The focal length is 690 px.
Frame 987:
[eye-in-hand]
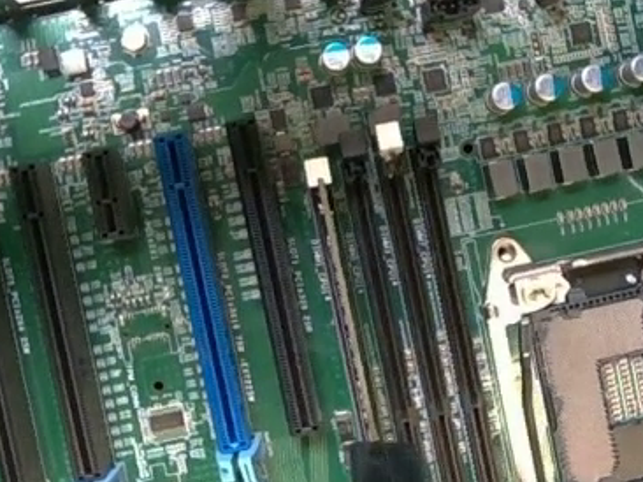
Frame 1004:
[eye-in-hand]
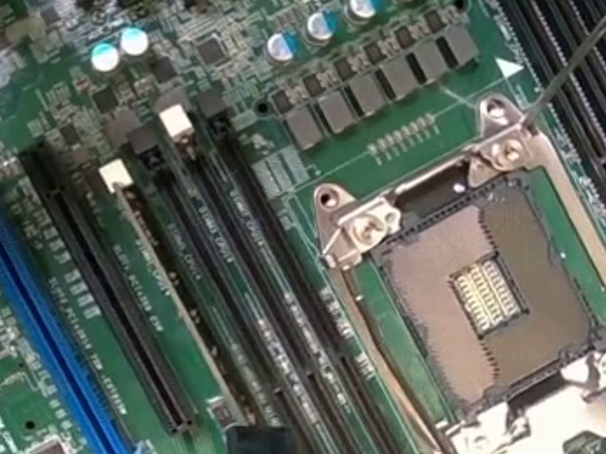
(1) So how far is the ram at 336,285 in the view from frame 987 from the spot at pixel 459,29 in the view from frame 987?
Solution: 84 millimetres.
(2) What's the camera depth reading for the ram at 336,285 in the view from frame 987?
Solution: 202 millimetres.
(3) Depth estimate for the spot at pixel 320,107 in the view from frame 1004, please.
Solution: 195 millimetres.
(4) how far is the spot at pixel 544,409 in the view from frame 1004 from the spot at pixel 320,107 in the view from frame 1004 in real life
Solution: 108 millimetres.
